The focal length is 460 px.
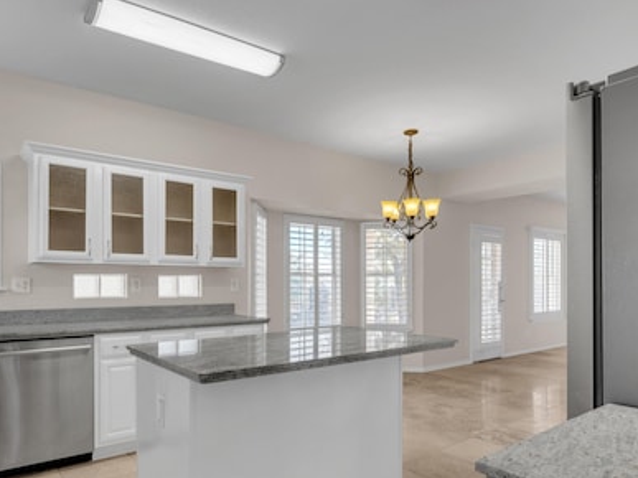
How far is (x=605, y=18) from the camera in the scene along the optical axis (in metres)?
2.86

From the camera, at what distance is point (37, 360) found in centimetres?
267

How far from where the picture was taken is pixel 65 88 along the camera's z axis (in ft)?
11.5

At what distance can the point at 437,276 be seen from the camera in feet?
20.6

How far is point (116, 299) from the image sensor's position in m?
3.59

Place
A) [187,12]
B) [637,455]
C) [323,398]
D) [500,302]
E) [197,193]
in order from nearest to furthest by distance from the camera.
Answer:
[637,455], [323,398], [187,12], [197,193], [500,302]

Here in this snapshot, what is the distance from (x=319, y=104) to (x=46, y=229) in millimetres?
2350

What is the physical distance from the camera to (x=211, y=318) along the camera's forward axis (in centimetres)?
375

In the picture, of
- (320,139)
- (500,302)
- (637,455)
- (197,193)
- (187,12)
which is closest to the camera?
(637,455)

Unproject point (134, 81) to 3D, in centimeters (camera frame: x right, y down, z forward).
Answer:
(-140, -117, 346)

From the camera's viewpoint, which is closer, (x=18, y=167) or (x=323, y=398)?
(x=323, y=398)

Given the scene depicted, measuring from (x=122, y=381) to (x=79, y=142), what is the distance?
1.88 metres

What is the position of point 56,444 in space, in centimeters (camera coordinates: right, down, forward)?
(-168, 132, 270)

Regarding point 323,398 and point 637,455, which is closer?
point 637,455

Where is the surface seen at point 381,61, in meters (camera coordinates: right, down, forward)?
(0.41, -1.18, 3.28)

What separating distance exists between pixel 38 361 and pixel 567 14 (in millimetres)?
3708

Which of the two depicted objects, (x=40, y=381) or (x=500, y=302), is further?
(x=500, y=302)

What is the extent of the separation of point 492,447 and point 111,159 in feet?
11.5

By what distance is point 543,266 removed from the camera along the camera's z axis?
27.3 ft

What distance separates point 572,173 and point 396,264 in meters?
4.82

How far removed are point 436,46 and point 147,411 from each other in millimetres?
2738

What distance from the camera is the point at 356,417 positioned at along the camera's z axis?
213cm

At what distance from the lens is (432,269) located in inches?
244
